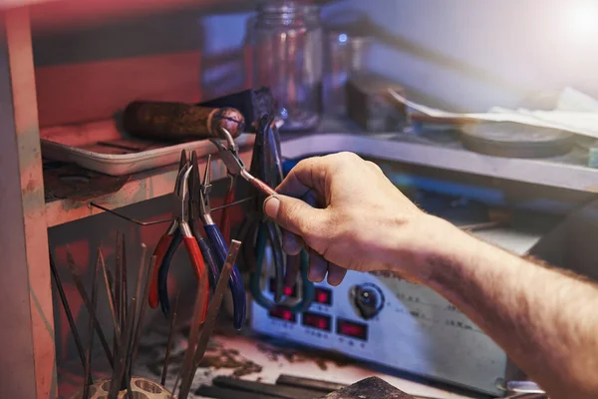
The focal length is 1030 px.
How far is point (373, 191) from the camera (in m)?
0.820
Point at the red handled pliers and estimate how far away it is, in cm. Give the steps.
Pixel: (174, 241)
Edge pixels: (166, 313), (184, 152)
Apparent size = √((184 − 166)² + (313 − 152)²) = 162 px
Real size ≈ 13.2 cm
Distance = focal length × real size / apparent size = 1030 × 13.2 / 162 = 83.9 cm
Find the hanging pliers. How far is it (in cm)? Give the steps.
Pixel: (221, 249)
Edge pixels: (207, 158), (243, 323)
Apparent size = √((243 − 207)² + (323 − 158)²) = 169 px
Real size ≈ 13.7 cm
Distance = focal length × real size / apparent size = 1030 × 13.7 / 169 = 83.5 cm
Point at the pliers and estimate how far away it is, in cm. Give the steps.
Pixel: (267, 227)
Edge pixels: (259, 120), (277, 305)
Apparent size = √((277 − 259)² + (305 − 120)²) = 186 px
Real size ≈ 17.2 cm
Distance = focal length × real size / apparent size = 1030 × 17.2 / 186 = 95.2 cm
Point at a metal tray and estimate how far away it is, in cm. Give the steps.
Pixel: (116, 148)
Edge pixels: (42, 144), (251, 142)
Apparent size = √((251 − 42)² + (144 − 142)²) = 209 px
Real size ≈ 18.3 cm
Distance = focal length × real size / apparent size = 1030 × 18.3 / 209 = 90.2 cm
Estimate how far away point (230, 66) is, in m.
1.164
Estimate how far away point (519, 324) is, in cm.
74.1
